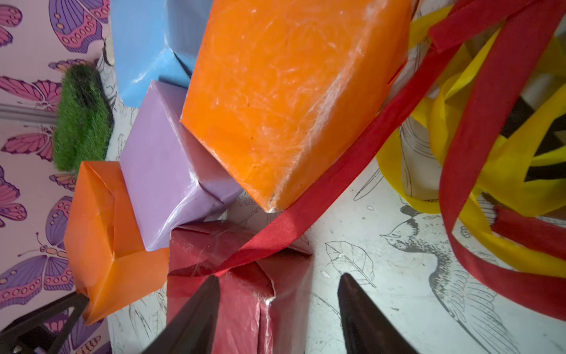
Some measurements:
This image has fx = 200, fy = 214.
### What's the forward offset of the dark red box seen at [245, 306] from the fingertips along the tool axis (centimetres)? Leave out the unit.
2.9

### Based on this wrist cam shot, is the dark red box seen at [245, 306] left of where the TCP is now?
yes

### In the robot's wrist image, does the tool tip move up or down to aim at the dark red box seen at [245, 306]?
down

